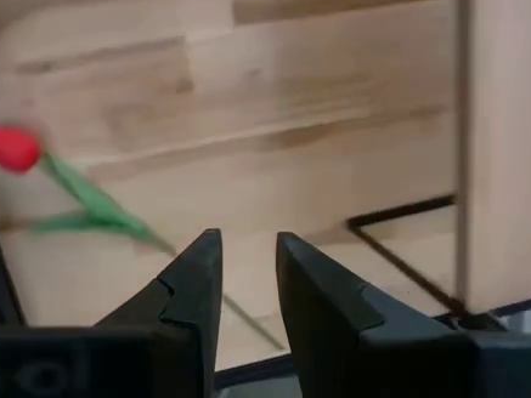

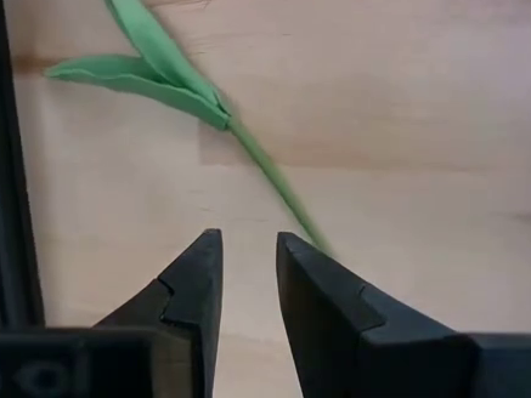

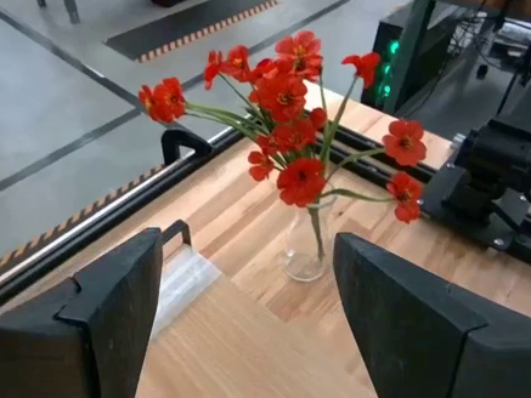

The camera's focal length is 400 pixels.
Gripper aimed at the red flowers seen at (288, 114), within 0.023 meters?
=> nope
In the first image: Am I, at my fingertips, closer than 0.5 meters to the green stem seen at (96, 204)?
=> yep
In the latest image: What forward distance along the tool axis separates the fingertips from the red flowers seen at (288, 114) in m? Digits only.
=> 0.203
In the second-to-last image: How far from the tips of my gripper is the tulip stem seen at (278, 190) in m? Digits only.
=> 0.072
